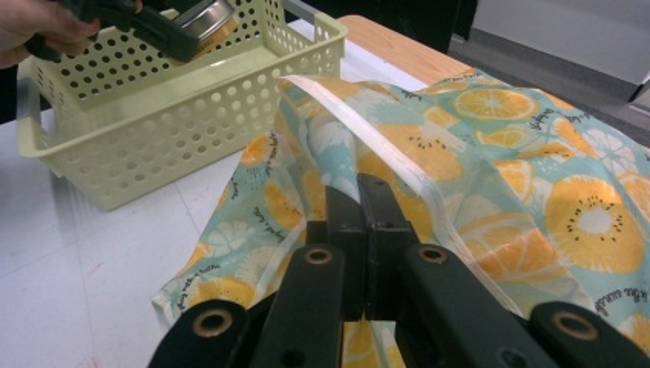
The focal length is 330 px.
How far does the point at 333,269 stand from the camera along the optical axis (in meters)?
0.069

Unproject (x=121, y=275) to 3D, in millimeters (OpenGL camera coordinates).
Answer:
(-159, -71, -261)

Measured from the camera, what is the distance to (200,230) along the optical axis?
281mm

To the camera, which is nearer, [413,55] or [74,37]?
[74,37]

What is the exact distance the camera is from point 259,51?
48.3 centimetres

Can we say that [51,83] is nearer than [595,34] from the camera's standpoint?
Yes

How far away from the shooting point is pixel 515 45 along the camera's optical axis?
1.451 meters

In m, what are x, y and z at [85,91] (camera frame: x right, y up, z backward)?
(-0.290, 0.114, -0.401)

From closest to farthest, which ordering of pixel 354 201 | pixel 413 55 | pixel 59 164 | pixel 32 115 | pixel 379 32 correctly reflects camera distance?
pixel 354 201 < pixel 59 164 < pixel 32 115 < pixel 413 55 < pixel 379 32

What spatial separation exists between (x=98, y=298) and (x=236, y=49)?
1.186 ft

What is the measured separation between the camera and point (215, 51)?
461 millimetres

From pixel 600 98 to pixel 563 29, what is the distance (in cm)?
30.2

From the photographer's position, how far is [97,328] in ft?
0.765

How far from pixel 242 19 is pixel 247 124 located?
21.4cm

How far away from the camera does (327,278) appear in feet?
0.216

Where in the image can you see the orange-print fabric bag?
(537, 190)

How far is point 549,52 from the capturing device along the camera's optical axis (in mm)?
1359

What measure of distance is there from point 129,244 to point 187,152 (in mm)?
93
